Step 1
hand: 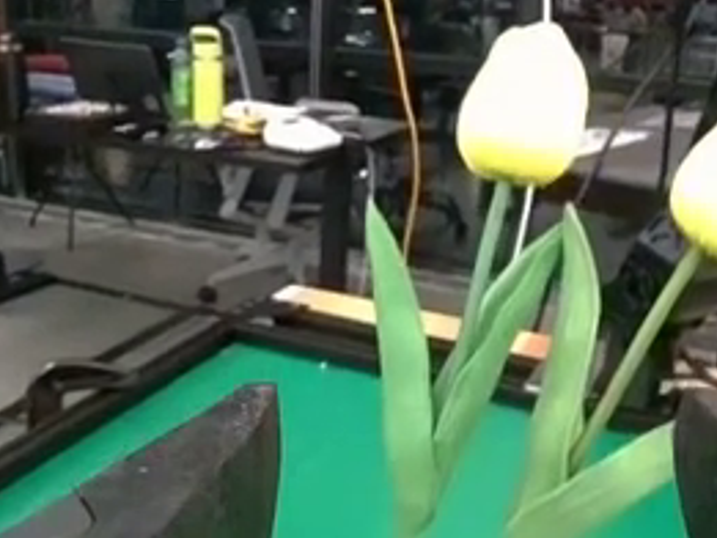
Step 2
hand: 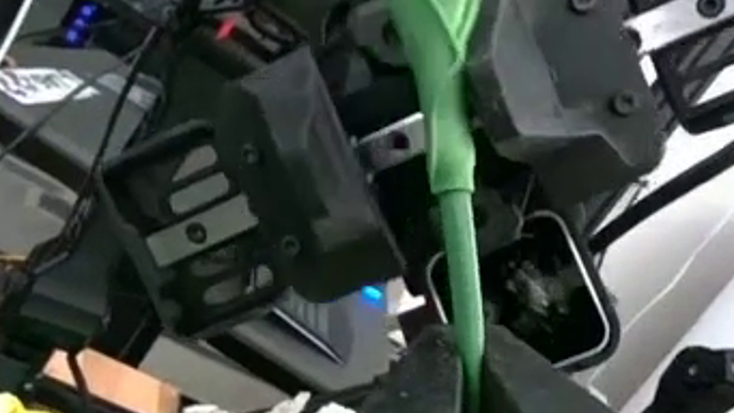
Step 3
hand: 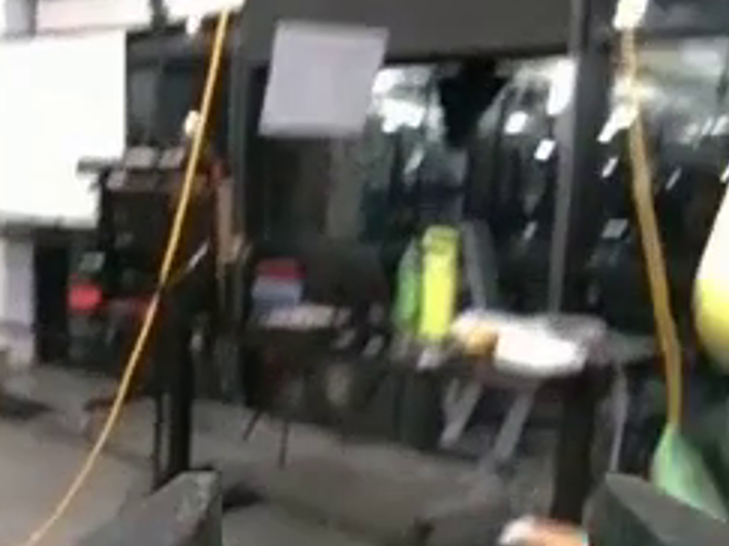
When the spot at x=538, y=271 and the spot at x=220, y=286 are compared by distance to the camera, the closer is the spot at x=220, y=286.
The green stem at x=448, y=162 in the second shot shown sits 0.1 meters from the camera.
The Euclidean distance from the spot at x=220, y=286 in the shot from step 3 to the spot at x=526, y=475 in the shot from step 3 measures 1.2 meters.
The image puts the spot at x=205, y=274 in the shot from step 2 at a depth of 0.2 meters.
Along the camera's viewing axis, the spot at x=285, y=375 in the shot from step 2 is 0.9 meters out.
